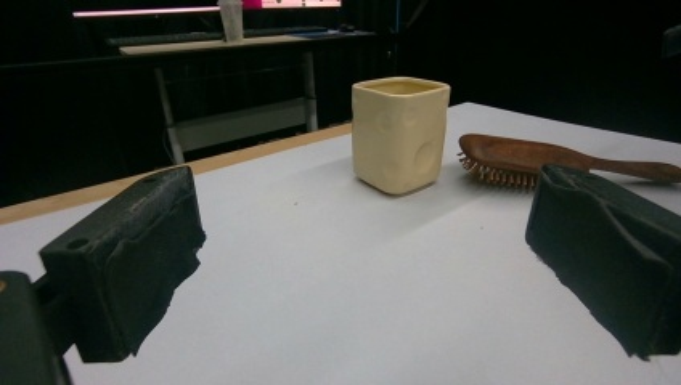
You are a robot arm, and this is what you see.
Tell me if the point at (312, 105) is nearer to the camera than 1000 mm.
No
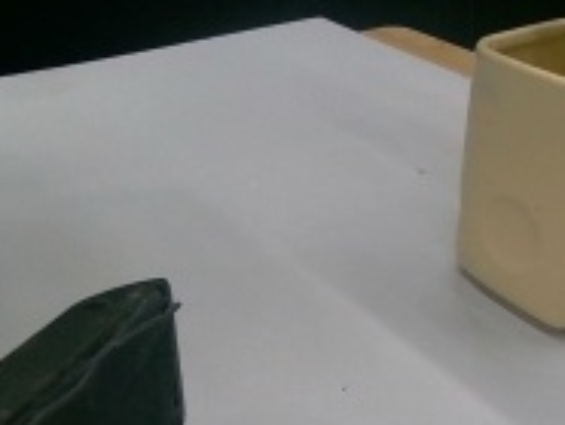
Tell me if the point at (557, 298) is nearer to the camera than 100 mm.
No
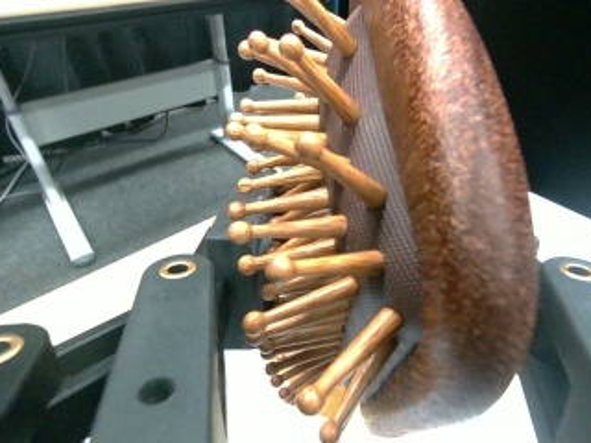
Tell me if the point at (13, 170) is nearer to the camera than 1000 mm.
No
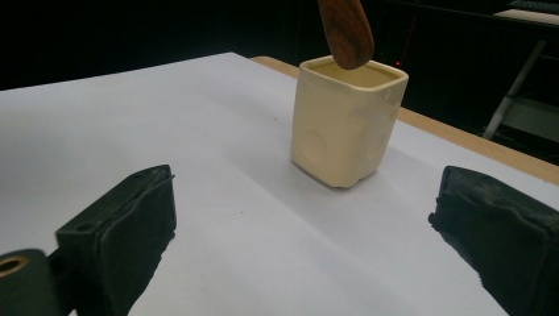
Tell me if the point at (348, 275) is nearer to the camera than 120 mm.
No
